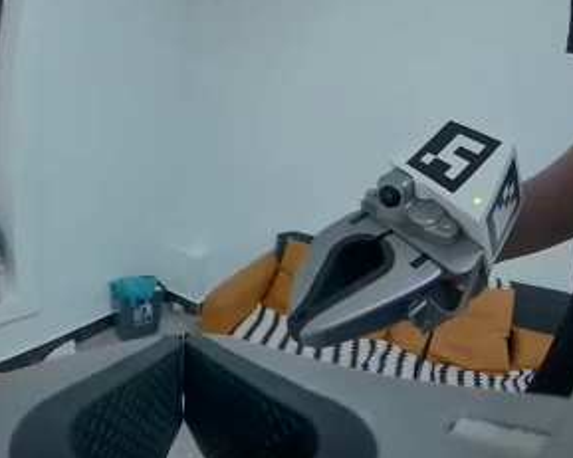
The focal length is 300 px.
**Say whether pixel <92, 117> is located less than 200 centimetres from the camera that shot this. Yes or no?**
Yes

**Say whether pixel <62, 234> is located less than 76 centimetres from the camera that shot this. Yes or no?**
No

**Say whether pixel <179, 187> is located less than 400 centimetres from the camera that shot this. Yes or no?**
Yes

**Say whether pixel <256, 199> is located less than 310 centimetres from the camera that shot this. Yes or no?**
Yes

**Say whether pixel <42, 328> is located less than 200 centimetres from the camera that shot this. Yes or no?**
Yes

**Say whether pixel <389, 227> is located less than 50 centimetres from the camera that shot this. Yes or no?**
Yes

